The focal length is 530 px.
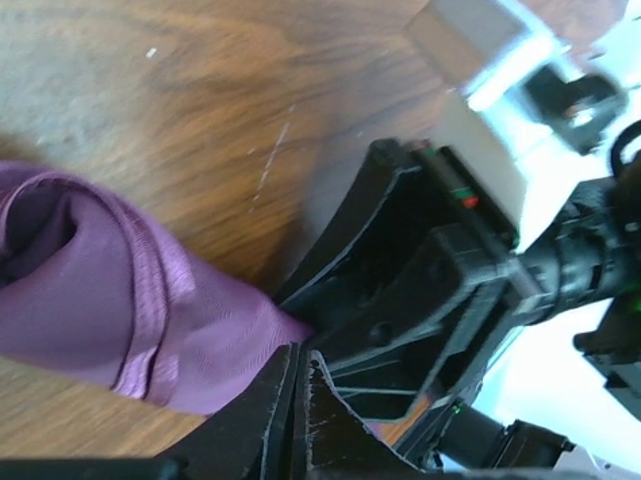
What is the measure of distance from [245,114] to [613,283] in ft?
0.54

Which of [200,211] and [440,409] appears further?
[440,409]

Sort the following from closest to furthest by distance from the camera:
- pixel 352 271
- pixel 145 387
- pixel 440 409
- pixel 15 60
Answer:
pixel 15 60
pixel 145 387
pixel 352 271
pixel 440 409

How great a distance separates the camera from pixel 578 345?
0.836 feet

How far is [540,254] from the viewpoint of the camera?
19.9cm

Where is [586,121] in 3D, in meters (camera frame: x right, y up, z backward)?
(0.068, 0.031, -0.136)

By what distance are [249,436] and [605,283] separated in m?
0.19

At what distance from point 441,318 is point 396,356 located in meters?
0.04

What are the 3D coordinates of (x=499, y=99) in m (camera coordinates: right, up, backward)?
(0.047, 0.037, -0.138)

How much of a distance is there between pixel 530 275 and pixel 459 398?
1.546 ft

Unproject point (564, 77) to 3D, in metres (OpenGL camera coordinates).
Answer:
(0.060, 0.040, -0.131)

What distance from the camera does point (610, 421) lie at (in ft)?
2.49

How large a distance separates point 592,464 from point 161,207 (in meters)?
0.47

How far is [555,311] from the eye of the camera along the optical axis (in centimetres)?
21.5

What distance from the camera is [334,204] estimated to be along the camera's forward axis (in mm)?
258

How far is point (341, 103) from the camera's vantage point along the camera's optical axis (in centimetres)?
23.1

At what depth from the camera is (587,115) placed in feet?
0.44

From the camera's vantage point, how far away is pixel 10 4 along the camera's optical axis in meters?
0.12

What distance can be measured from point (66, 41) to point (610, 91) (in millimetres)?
135

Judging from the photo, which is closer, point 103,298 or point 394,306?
point 103,298

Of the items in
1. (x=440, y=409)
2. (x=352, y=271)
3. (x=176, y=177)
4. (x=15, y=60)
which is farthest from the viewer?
(x=440, y=409)

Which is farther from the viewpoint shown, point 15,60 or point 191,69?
point 191,69

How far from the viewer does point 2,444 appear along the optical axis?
6.35 inches
